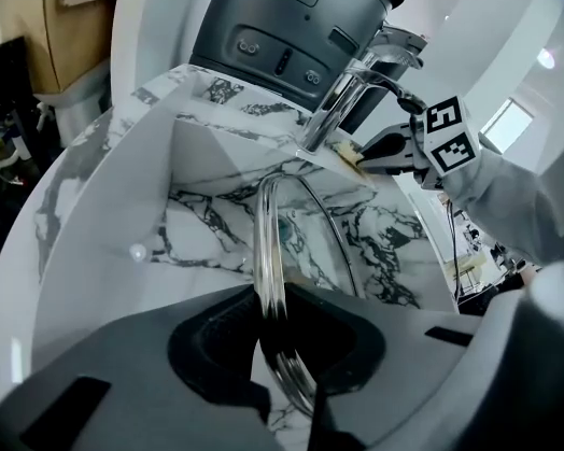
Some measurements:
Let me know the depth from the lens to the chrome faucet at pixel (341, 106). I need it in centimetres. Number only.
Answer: 18.5
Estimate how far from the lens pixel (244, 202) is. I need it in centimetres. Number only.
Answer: 29.9
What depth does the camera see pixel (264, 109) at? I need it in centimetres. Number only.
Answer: 21.9
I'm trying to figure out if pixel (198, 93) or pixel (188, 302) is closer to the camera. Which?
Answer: pixel (188, 302)
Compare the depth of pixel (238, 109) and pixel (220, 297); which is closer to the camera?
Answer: pixel (220, 297)
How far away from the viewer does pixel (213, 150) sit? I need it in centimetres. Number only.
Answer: 19.0
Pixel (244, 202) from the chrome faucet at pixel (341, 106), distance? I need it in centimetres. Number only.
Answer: 22.8
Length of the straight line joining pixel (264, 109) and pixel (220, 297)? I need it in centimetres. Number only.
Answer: 26.3
